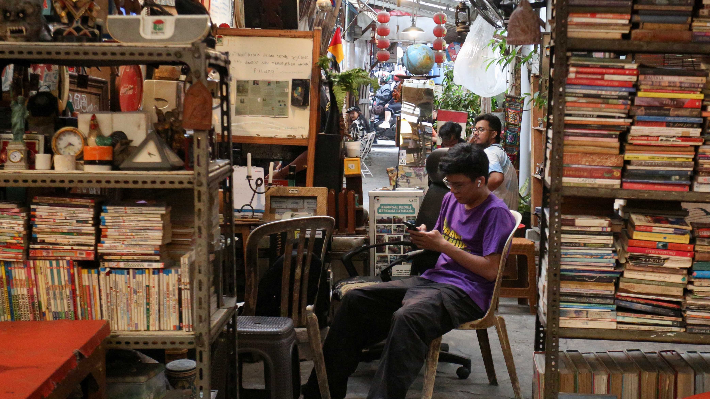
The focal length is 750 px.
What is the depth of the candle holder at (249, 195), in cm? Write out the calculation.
Edges: (246, 168), (246, 217)
Physical size: about 31.9 cm
Size in pixels = 217 - 168 = 49 px
Distance = focal length * physical size / size in pixels = 750 * 31.9 / 49 = 488.3 cm
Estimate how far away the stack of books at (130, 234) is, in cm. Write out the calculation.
Edges: (100, 234), (171, 234)
Physical size: about 23.5 cm
Size in pixels = 171 - 100 = 71 px
Distance = focal length * physical size / size in pixels = 750 * 23.5 / 71 = 248.2 cm
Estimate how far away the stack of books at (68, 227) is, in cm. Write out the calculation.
Edges: (30, 221), (97, 221)
Physical size: about 22.3 cm
Size in pixels = 97 - 30 = 67 px
Distance = focal length * physical size / size in pixels = 750 * 22.3 / 67 = 249.6 cm
